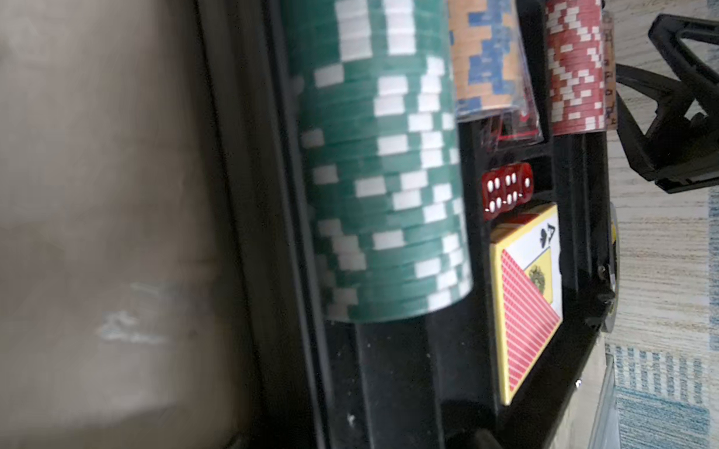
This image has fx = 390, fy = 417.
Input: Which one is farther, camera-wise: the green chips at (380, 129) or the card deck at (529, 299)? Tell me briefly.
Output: The card deck, by depth.
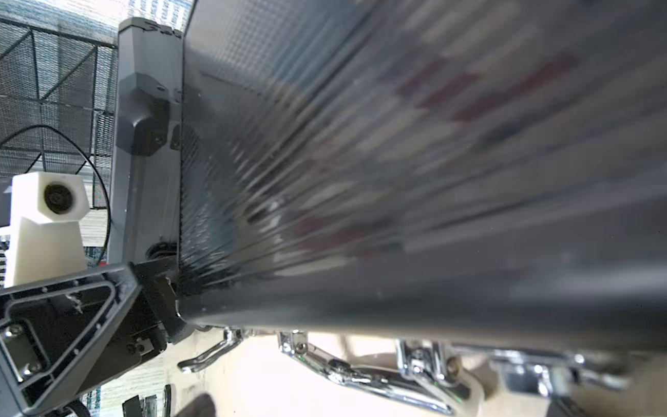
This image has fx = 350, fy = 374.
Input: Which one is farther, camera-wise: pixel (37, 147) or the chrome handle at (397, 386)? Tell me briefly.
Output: Pixel (37, 147), by depth.
